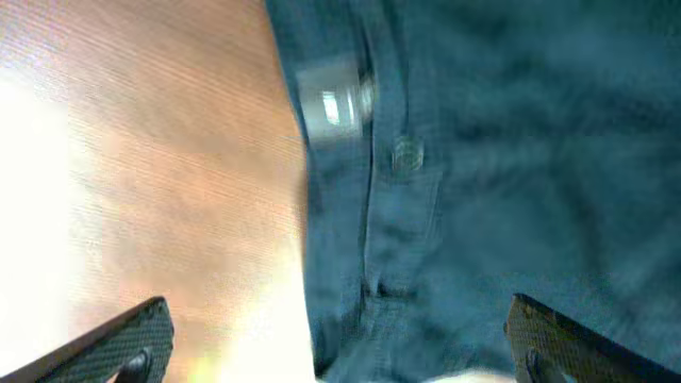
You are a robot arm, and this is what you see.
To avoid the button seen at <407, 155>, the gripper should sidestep left.
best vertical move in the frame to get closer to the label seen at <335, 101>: up
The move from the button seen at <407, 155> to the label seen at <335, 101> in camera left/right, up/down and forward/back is 4.2 cm to the left, 2.6 cm up and 2.3 cm back.
